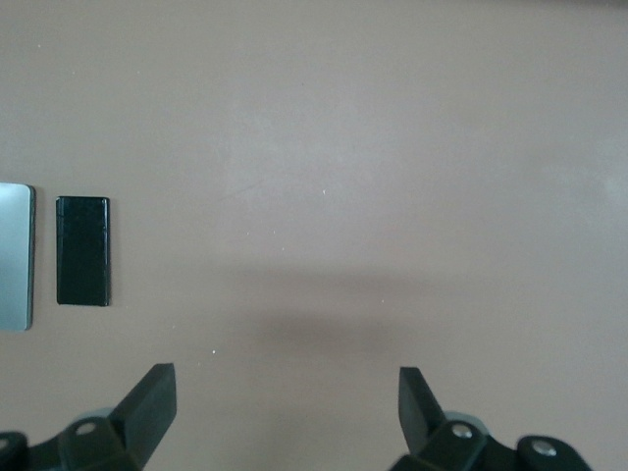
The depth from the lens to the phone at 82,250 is 0.542 m.
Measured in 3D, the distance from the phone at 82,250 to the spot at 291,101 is 0.368 m.
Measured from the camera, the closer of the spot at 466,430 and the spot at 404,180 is the spot at 466,430.
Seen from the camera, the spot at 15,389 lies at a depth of 0.561 m.
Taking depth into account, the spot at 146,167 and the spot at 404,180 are 0.368 m apart.
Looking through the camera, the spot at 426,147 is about 0.537 m away.
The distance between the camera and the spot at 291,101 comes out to 0.532 m.
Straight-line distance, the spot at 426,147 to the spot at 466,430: 0.484 m.
